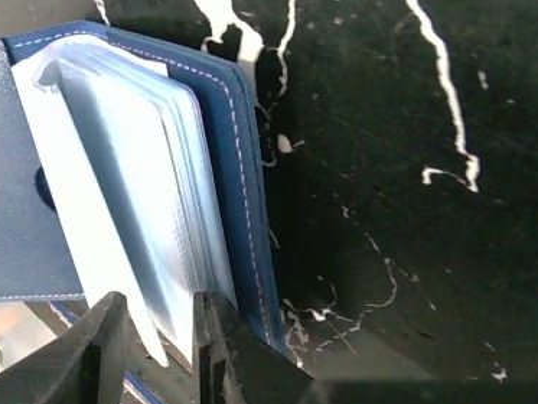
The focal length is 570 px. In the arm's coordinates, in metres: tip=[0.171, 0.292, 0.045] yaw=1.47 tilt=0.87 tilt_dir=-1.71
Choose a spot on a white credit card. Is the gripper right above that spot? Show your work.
White credit card: at (94, 243)
Spot straight below the gripper: (177, 286)
Error right in the image ~ -0.030 m
Error up in the image ~ -0.004 m
Image right, in the arm's axes = (cos(yaw), sin(yaw)) = (cos(1.47), sin(1.47)) = (0.101, 0.995)
Image up, in the arm's axes = (-sin(yaw), cos(yaw)) = (-0.995, 0.101)
Move = error right * image right + error up * image up = -0.030 * (0.101, 0.995) + (-0.004) * (-0.995, 0.101) = (0.001, -0.030) m
Goal = tip + move = (0.171, 0.292) + (0.001, -0.030) = (0.172, 0.262) m
Distance to move = sqrt(0.001**2 + (-0.030)**2) = 0.030 m
Lined up (within 0.02 m)? 0.030 >= 0.02, so no
